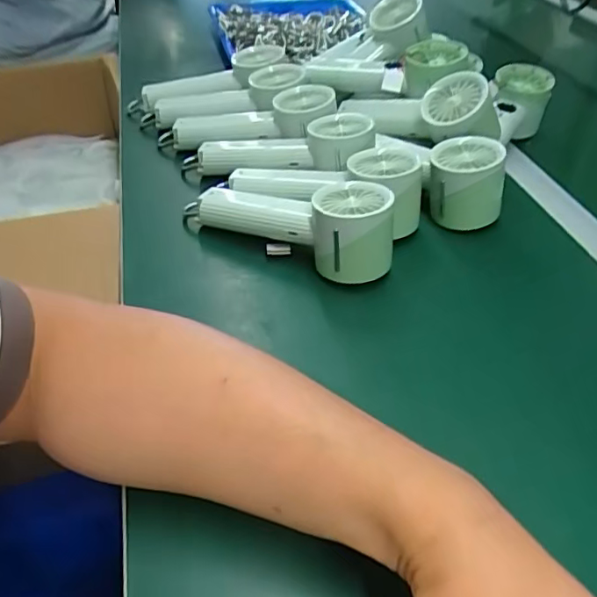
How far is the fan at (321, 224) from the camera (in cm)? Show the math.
Opposite edges: (186, 224), (393, 224)
True span ≈ 17.3 cm
Span in pixels = 393 - 186 = 207 px
Focal length ≈ 540 px
Depth = focal length * true span / span in pixels = 540 * 17.3 / 207 = 45.1 cm
